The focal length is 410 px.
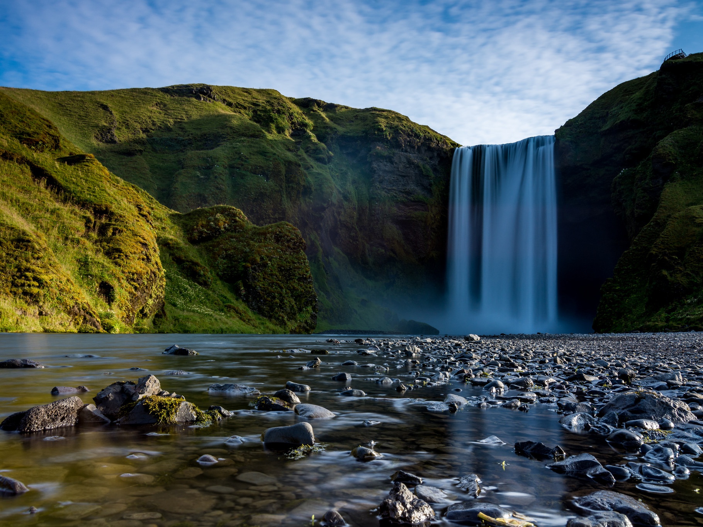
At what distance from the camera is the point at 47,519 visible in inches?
88.3

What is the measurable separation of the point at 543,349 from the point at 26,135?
4348cm

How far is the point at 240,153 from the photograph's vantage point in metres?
78.9

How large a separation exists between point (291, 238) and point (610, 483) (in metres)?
57.1

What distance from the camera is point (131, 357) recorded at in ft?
41.4

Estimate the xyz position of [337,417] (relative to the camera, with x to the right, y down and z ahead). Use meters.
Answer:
(-0.18, 1.98, 5.29)

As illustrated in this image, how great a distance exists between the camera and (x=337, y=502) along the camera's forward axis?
2.67 meters

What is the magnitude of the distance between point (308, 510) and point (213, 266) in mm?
52032

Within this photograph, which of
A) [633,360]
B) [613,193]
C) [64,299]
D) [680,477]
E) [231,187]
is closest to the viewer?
[680,477]

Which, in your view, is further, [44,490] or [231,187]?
[231,187]

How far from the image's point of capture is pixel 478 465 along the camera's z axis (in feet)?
11.5

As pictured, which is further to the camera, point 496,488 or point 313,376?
point 313,376

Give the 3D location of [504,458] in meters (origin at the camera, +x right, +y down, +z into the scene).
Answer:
(1.39, 1.77, 3.70)

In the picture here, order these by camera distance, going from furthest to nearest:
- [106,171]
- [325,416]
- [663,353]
[106,171] > [663,353] > [325,416]

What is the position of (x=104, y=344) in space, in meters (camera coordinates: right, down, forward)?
(-10.60, 3.50, 17.75)

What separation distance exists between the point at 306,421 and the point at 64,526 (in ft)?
10.1

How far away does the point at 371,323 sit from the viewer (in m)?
75.4

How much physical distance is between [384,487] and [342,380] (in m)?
5.78

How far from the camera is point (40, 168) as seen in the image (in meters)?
33.5

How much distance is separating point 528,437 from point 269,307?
48.9m

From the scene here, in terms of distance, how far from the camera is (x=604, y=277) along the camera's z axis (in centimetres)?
6921

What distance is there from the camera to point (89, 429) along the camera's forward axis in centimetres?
427

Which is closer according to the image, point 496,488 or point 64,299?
point 496,488
